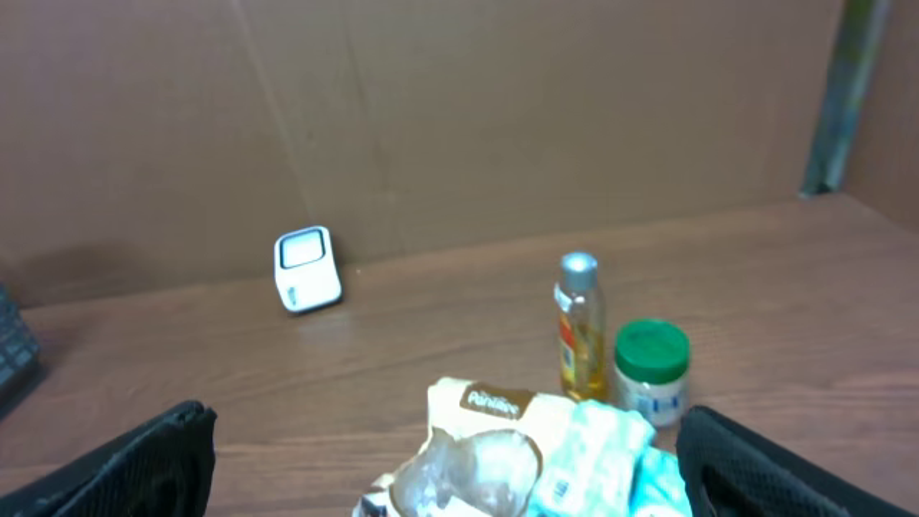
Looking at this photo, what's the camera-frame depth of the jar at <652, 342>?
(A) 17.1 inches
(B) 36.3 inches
A
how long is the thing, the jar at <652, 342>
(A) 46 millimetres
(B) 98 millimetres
B
